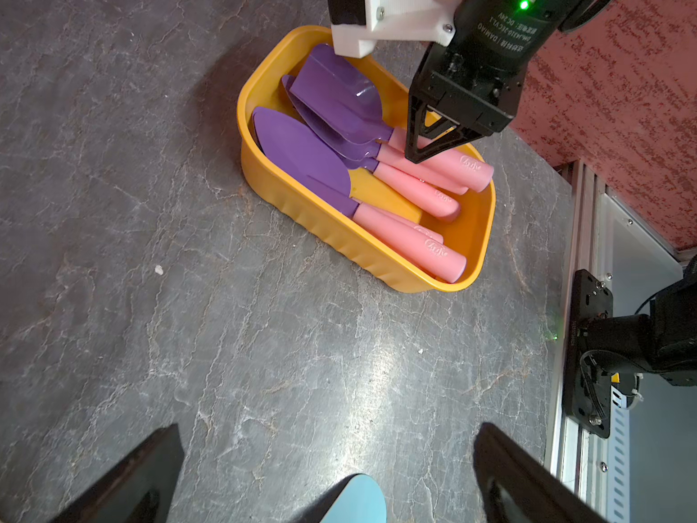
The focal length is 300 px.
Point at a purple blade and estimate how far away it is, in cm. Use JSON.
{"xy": [332, 87], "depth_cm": 28.9}
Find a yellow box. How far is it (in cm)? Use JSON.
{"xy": [278, 188], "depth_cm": 23.8}
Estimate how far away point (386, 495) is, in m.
0.256
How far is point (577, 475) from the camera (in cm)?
34.2
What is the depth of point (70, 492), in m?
0.183
